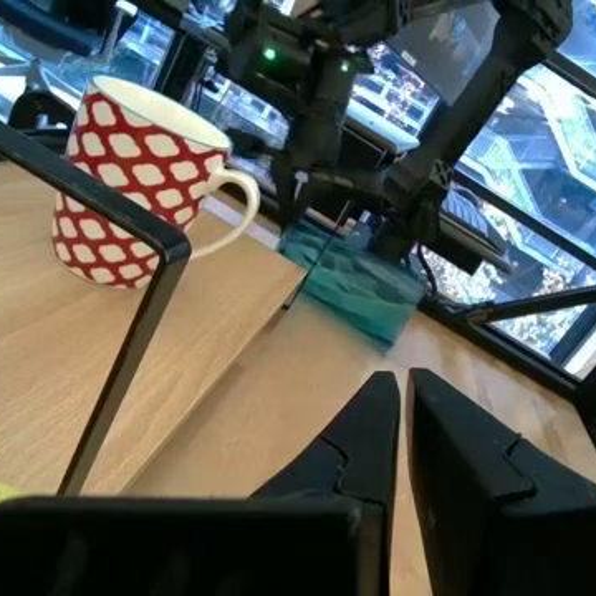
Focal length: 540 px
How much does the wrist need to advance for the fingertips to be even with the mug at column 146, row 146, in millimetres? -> around 181 millimetres
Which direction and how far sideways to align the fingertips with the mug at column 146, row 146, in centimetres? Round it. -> 11 centimetres left
